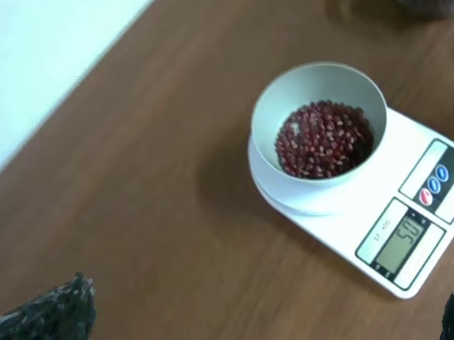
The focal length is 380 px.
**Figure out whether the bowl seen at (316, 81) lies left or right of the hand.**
Confirmed: right.

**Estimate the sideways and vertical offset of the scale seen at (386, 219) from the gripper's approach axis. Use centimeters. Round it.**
Go 10 cm to the right and 12 cm down.

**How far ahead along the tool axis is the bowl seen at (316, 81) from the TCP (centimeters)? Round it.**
I'd say 30 cm.

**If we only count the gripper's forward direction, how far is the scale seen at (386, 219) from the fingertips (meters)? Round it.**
Still 0.22 m.

